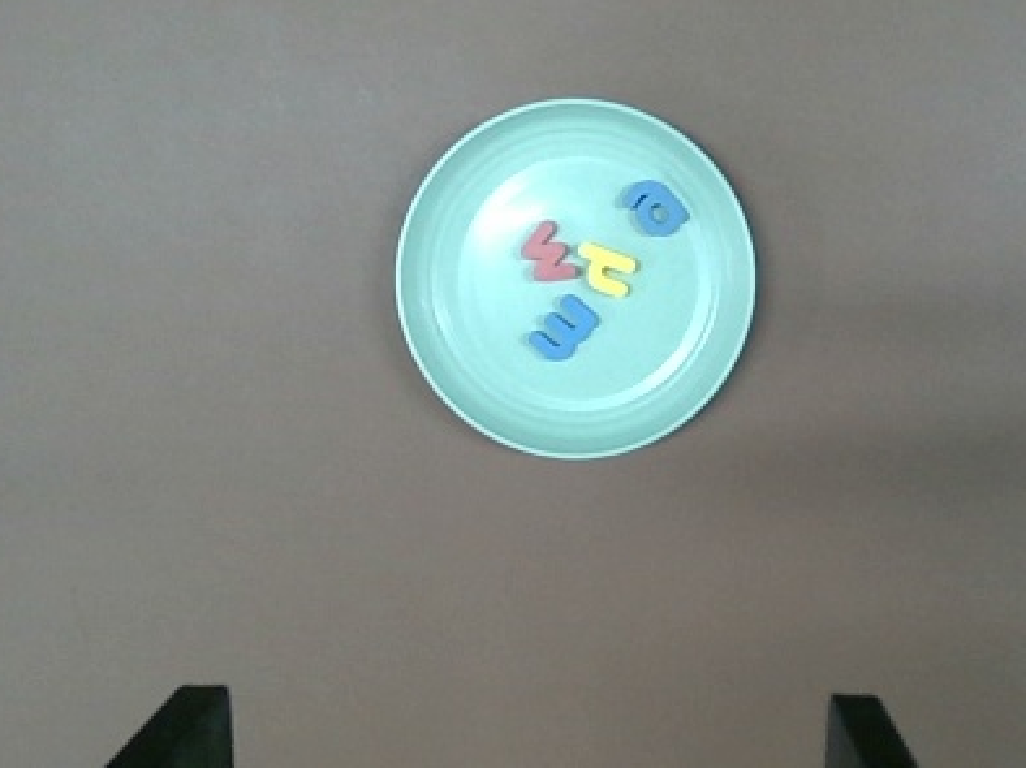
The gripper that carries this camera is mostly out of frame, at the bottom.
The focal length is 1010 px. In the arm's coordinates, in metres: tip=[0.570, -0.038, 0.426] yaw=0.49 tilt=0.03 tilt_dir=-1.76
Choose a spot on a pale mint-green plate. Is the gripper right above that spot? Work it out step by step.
Pale mint-green plate: at (615, 370)
Going straight down, the gripper lands at: (595, 385)
Error right in the picture ≈ 0.012 m
Error up in the picture ≈ 0.008 m
Picture right, in the arm's axes = (cos(yaw), sin(yaw)) = (cos(0.49), sin(0.49)) = (0.882, 0.471)
Picture up, in the arm's axes = (-sin(yaw), cos(yaw)) = (-0.471, 0.882)
Move = error right × picture right + error up × picture up = 0.012 × (0.882, 0.471) + 0.008 × (-0.471, 0.882) = (0.007, 0.013) m
Target = tip + move = (0.570, -0.038) + (0.007, 0.013) = (0.577, -0.025) m
Length of the move = √(0.007² + 0.013²) = 0.015 m
Lined up (within 0.02 m)? 0.015 < 0.02, so yes
